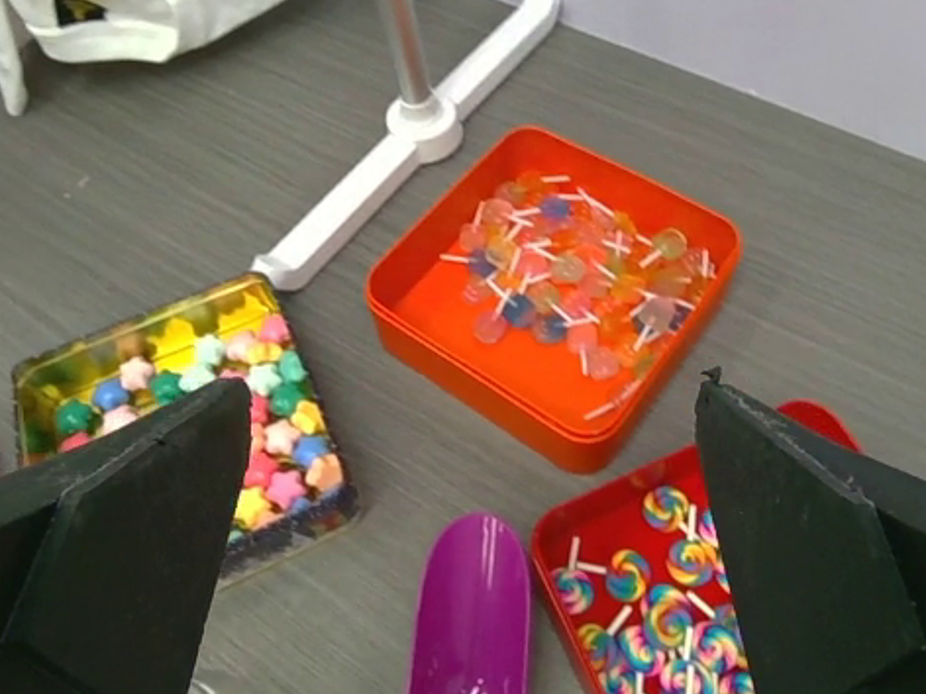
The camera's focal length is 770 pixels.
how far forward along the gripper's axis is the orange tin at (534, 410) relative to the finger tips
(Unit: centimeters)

15.3

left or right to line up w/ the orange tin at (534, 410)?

right

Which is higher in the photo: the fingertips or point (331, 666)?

the fingertips

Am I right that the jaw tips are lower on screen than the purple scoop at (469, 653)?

no

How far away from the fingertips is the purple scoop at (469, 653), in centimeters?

29.2

